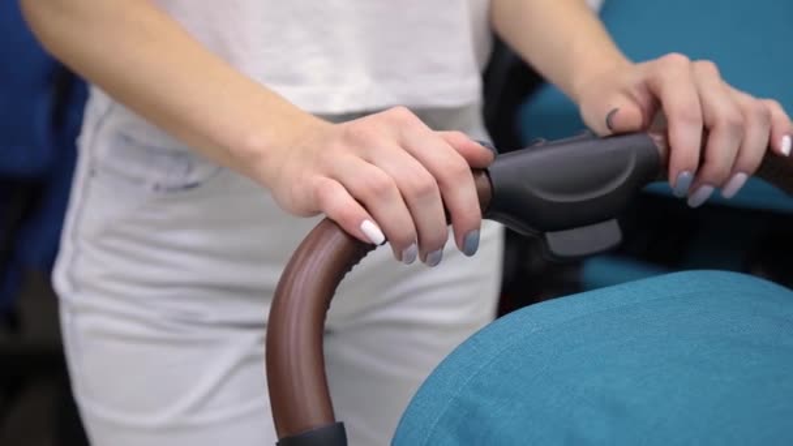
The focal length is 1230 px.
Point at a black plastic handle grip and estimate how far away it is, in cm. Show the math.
Pixel: (573, 189)
Edge pixels: (485, 214), (663, 163)
Span in pixels = √((663 − 485)² + (214 − 163)²) = 185 px
Real span ≈ 11.5 cm
Distance from the camera = focal length × real span ÷ span in pixels = 1230 × 11.5 ÷ 185 = 76.5 cm
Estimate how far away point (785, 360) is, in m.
0.67
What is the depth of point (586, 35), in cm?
93.9
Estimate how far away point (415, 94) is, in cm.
92.9
